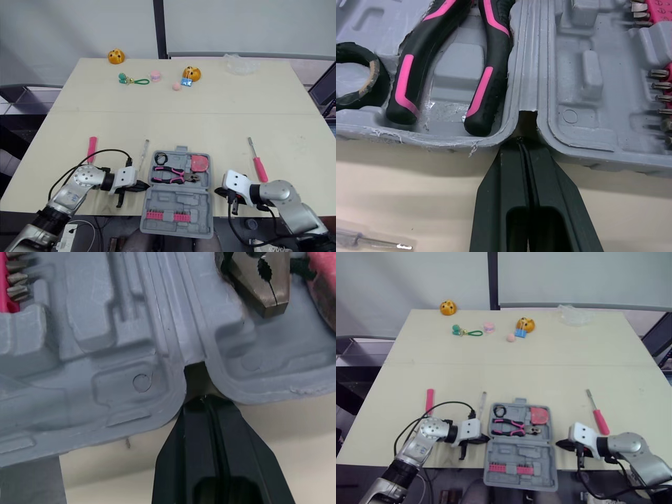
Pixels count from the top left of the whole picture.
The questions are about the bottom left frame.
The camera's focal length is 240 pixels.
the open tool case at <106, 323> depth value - 10.1 centimetres
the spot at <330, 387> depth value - 8.1 centimetres
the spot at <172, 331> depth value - 9.1 centimetres
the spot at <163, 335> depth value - 9.2 centimetres
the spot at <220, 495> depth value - 5.9 centimetres
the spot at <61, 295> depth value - 11.8 centimetres
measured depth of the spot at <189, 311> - 9.2 centimetres
